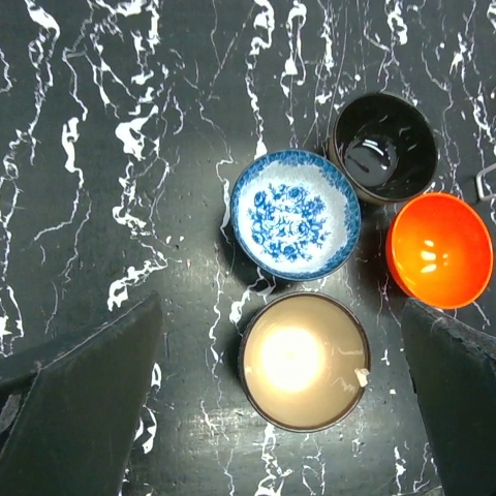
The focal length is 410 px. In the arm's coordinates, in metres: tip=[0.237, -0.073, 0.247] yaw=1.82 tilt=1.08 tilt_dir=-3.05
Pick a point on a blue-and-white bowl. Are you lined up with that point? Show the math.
Blue-and-white bowl: at (296, 219)
Going straight down, the gripper lands at: (211, 317)
Offset right in the picture ≈ 0.077 m
Offset up in the picture ≈ 0.096 m
Picture right, in the arm's axes = (cos(yaw), sin(yaw)) = (cos(1.82), sin(1.82)) = (-0.247, 0.969)
Picture up, in the arm's axes = (-sin(yaw), cos(yaw)) = (-0.969, -0.247)
Move = offset right × picture right + offset up × picture up = 0.077 × (-0.247, 0.969) + 0.096 × (-0.969, -0.247) = (-0.112, 0.051) m
Target = tip + move = (0.237, -0.073) + (-0.112, 0.051) = (0.125, -0.022) m
Length of the move = √((-0.112)² + 0.051²) = 0.123 m
Lined up (within 0.02 m)? 0.123 ≥ 0.02, so no
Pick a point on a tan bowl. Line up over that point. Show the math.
Tan bowl: at (305, 353)
Going straight down, the gripper lands at: (211, 317)
Offset right in the picture ≈ 0.088 m
Offset up in the picture ≈ -0.033 m
Picture right, in the arm's axes = (cos(yaw), sin(yaw)) = (cos(1.82), sin(1.82)) = (-0.247, 0.969)
Picture up, in the arm's axes = (-sin(yaw), cos(yaw)) = (-0.969, -0.247)
Move = offset right × picture right + offset up × picture up = 0.088 × (-0.247, 0.969) + (-0.033) × (-0.969, -0.247) = (0.010, 0.093) m
Target = tip + move = (0.237, -0.073) + (0.010, 0.093) = (0.247, 0.020) m
Length of the move = √(0.010² + 0.093²) = 0.094 m
Lined up to begin with (within 0.02 m)? 0.094 ≥ 0.02, so no
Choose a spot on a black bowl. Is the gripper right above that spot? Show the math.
Black bowl: at (382, 147)
Going straight down, the gripper lands at: (211, 317)
Offset right in the picture ≈ 0.168 m
Offset up in the picture ≈ 0.179 m
Picture right, in the arm's axes = (cos(yaw), sin(yaw)) = (cos(1.82), sin(1.82)) = (-0.247, 0.969)
Picture up, in the arm's axes = (-sin(yaw), cos(yaw)) = (-0.969, -0.247)
Move = offset right × picture right + offset up × picture up = 0.168 × (-0.247, 0.969) + 0.179 × (-0.969, -0.247) = (-0.215, 0.119) m
Target = tip + move = (0.237, -0.073) + (-0.215, 0.119) = (0.022, 0.046) m
Length of the move = √((-0.215)² + 0.119²) = 0.246 m
Lined up (within 0.02 m)? 0.246 ≥ 0.02, so no
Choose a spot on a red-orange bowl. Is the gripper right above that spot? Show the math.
Red-orange bowl: at (440, 257)
Going straight down, the gripper lands at: (211, 317)
Offset right in the picture ≈ 0.230 m
Offset up in the picture ≈ 0.064 m
Picture right, in the arm's axes = (cos(yaw), sin(yaw)) = (cos(1.82), sin(1.82)) = (-0.247, 0.969)
Picture up, in the arm's axes = (-sin(yaw), cos(yaw)) = (-0.969, -0.247)
Move = offset right × picture right + offset up × picture up = 0.230 × (-0.247, 0.969) + 0.064 × (-0.969, -0.247) = (-0.119, 0.207) m
Target = tip + move = (0.237, -0.073) + (-0.119, 0.207) = (0.118, 0.134) m
Length of the move = √((-0.119)² + 0.207²) = 0.239 m
Lined up (within 0.02 m)? 0.239 ≥ 0.02, so no
